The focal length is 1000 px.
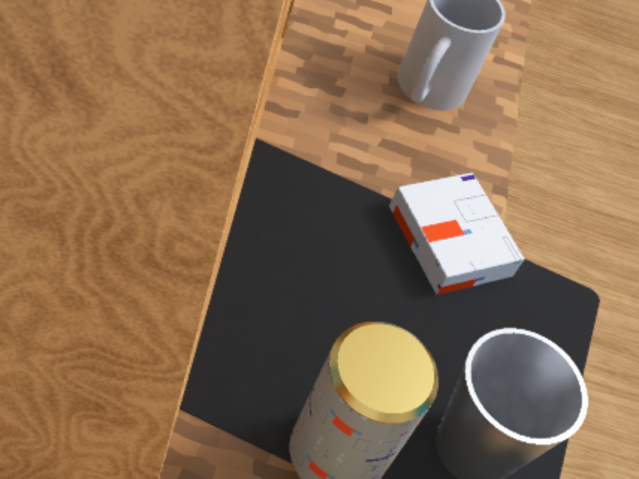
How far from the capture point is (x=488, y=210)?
81.0cm

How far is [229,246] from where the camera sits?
0.764m

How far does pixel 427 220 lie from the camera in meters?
0.789

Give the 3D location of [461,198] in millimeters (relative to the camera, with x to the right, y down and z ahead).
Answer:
(114, -34, 811)

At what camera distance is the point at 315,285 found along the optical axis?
2.498 ft

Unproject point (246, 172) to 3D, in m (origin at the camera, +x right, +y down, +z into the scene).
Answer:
(-0.060, -0.054, 0.810)

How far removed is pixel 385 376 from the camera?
58.5 cm

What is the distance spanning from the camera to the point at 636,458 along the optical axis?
1724 mm

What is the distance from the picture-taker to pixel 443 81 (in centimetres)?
87.7

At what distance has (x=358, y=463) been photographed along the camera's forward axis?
617 mm
